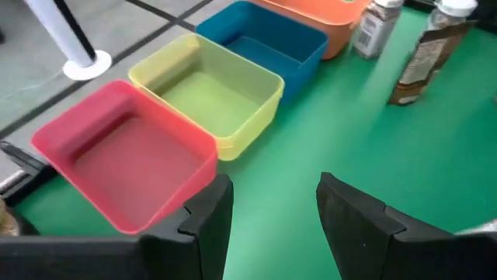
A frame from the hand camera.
In the gripper's forward direction, the gap from the tips to the pink bin located at <124, 159> measures 210 millimeters.
For the fingers to line up with the pink bin located at <124, 159>, the hand should shift 180 millimeters to the left.
